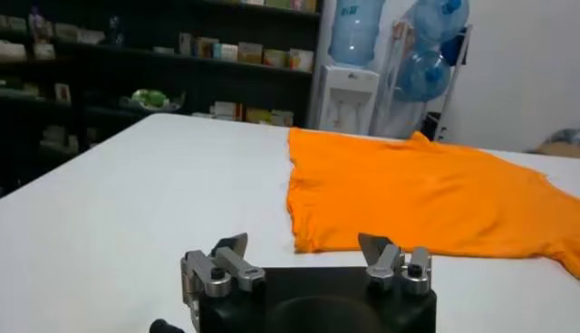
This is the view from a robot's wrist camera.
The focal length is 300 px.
When point (89,280) and the T-shirt near (426,195) are compared by camera distance, the farther is the T-shirt near (426,195).
When point (411,197) and point (564,92) are compared by camera distance, the farther is point (564,92).
When point (114,176) and point (565,61) are compared by camera distance, the farther is point (565,61).
When point (166,166) and point (343,79) are compared by camera distance, the farther is point (343,79).
